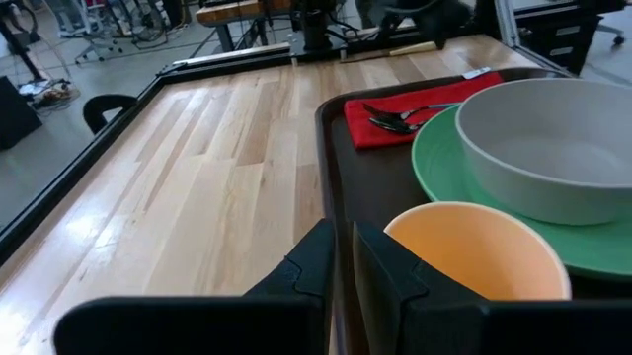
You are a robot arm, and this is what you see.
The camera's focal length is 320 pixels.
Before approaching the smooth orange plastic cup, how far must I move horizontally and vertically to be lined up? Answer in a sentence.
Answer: The in-plane displacement between the gripper axis and the smooth orange plastic cup amounts to 8.4 cm to the right and 4.5 cm down.
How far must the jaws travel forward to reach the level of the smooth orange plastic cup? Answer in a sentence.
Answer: The smooth orange plastic cup lies ahead of the gripper tips, along the gripper axis, by 6.8 cm.
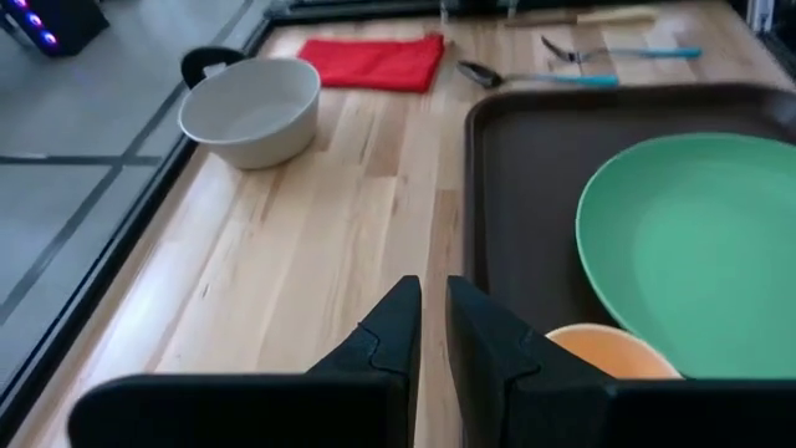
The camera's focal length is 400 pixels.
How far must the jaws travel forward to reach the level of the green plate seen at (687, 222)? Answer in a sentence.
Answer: The green plate lies ahead of the gripper tips, along the gripper axis, by 24.7 cm.
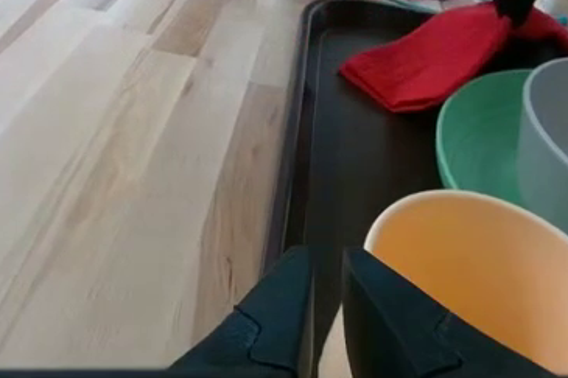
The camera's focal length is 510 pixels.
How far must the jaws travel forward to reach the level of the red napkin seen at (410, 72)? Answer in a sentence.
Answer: The red napkin lies ahead of the gripper tips, along the gripper axis, by 31.2 cm.
